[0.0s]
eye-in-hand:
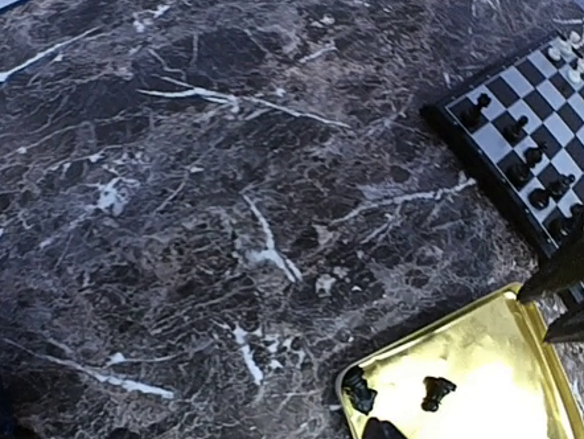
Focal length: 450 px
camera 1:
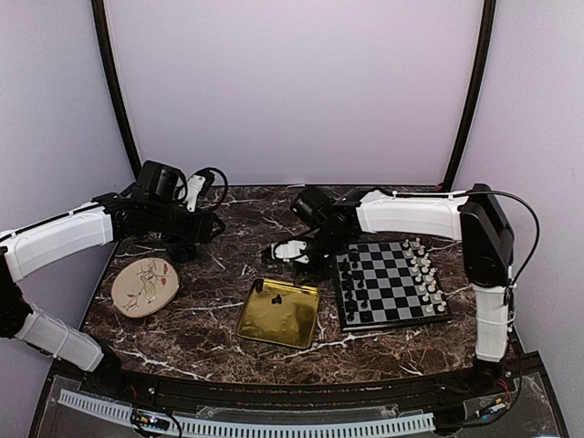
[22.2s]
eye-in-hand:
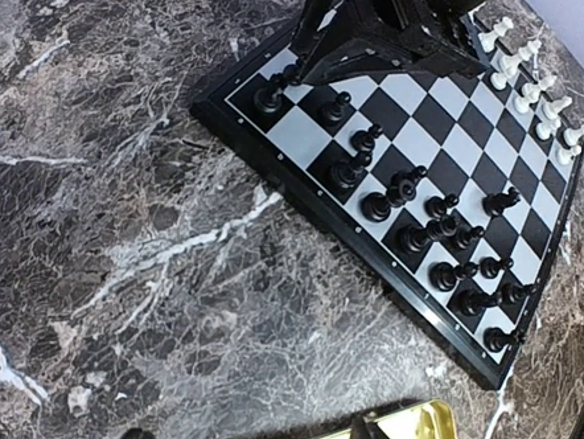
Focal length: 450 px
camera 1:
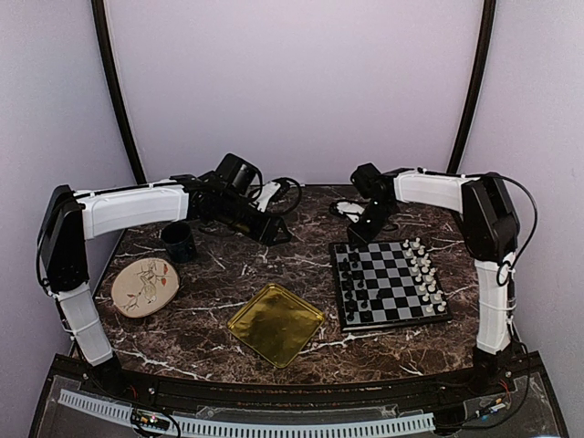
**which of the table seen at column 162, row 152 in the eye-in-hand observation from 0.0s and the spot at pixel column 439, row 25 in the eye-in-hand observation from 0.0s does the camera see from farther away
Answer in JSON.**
{"result": "spot at pixel column 439, row 25 in the eye-in-hand observation from 0.0s"}

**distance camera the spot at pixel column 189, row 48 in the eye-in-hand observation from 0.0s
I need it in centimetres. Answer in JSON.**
{"result_cm": 36.3}

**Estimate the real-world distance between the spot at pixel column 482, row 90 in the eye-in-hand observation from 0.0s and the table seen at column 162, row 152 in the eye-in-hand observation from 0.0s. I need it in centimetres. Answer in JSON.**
{"result_cm": 29.3}

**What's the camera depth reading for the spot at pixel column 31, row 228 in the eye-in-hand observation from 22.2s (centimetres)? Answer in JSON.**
{"result_cm": 21.9}

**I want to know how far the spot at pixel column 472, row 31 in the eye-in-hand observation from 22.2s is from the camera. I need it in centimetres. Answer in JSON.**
{"result_cm": 21.0}

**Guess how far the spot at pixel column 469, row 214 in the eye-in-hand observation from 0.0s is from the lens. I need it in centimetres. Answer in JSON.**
{"result_cm": 35.2}

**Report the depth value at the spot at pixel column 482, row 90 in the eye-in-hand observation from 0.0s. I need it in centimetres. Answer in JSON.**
{"result_cm": 39.1}

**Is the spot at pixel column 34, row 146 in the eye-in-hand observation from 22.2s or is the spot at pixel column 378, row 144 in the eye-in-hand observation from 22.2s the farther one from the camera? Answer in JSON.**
{"result": "spot at pixel column 378, row 144 in the eye-in-hand observation from 22.2s"}

